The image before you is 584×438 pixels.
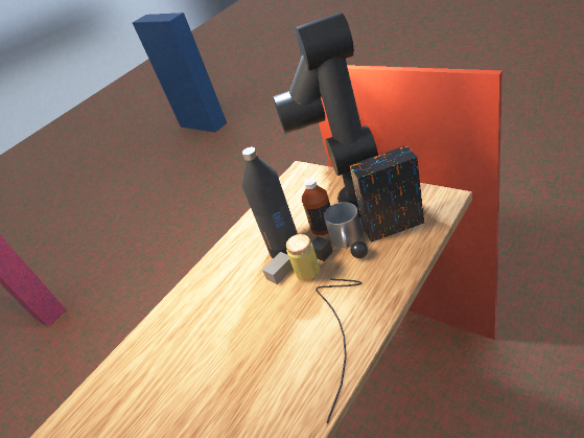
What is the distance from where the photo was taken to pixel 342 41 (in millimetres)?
1064

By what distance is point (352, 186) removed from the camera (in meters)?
1.261

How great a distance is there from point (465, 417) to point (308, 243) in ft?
3.432

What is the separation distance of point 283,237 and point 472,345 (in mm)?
1116

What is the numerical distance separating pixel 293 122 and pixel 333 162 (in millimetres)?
143

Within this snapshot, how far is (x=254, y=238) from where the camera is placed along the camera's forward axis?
134.2 centimetres

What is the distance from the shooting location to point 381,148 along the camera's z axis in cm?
158.0

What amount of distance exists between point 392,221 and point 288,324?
0.358 m

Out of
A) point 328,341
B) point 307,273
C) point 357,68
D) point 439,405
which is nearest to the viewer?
point 328,341

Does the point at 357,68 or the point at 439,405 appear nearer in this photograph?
the point at 357,68

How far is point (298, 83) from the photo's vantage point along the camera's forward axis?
115.0cm

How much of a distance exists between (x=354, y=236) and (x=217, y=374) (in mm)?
462

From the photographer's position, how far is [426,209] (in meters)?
1.250

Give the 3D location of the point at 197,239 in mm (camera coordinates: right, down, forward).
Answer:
(-558, 124, 2878)

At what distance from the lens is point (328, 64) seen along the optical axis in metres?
1.093

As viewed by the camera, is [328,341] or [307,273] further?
[307,273]

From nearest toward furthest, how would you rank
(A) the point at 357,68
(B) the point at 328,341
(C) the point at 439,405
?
(B) the point at 328,341
(A) the point at 357,68
(C) the point at 439,405

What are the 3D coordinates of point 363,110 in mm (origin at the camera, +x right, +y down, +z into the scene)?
(223, -340, 1520)

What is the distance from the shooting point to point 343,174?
1.229 m

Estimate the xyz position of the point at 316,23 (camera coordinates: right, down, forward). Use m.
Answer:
(0.053, -0.429, 1.071)

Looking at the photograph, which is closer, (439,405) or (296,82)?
(296,82)

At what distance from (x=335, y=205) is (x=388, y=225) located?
0.467ft

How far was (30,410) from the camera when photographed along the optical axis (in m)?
2.234
